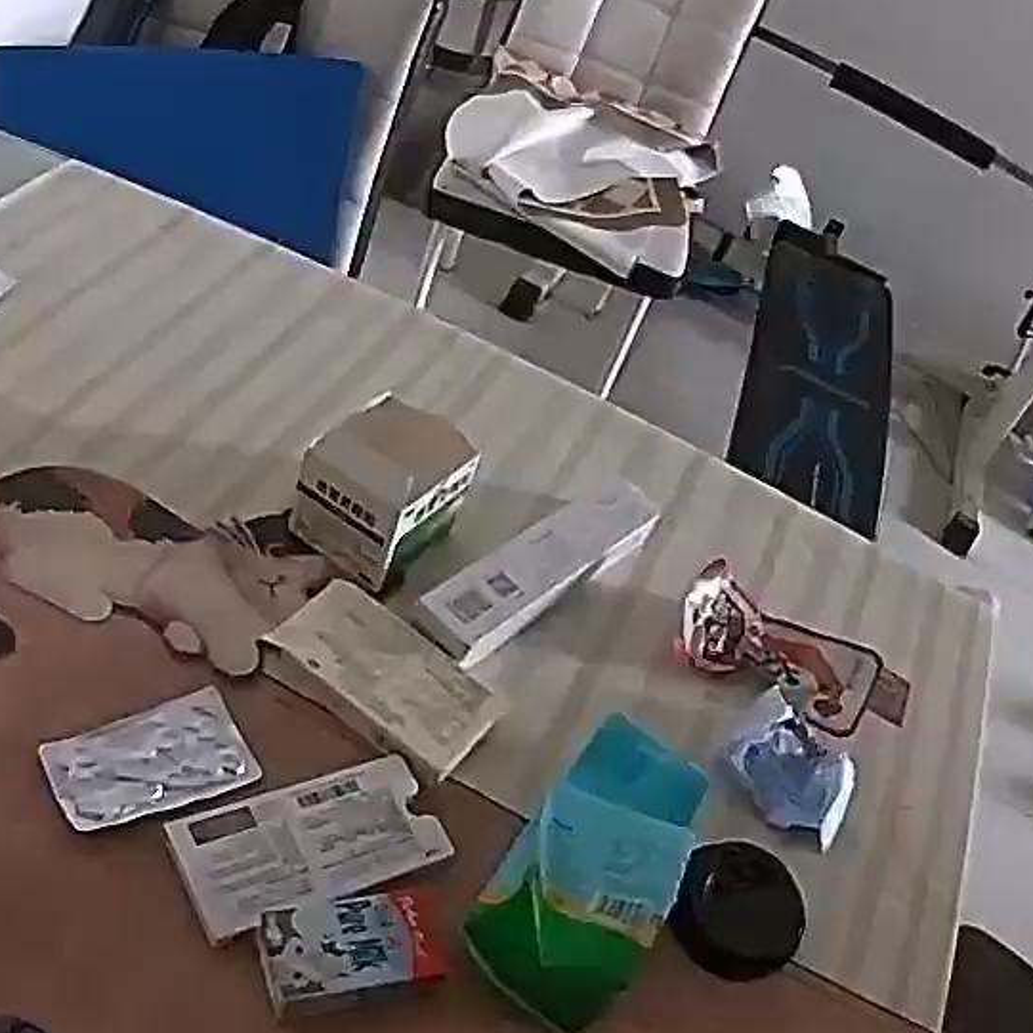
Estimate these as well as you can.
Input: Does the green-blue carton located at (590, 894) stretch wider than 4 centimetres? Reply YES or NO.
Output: YES.
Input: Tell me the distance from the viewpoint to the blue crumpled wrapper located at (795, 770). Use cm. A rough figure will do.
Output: 75 centimetres.
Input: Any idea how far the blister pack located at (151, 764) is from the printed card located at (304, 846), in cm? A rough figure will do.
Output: 10 centimetres.
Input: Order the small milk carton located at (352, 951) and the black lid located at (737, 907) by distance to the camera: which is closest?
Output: The small milk carton.
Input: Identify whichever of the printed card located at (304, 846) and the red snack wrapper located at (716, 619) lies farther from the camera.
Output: The red snack wrapper.
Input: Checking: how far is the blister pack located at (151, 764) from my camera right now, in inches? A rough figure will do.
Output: 24 inches.
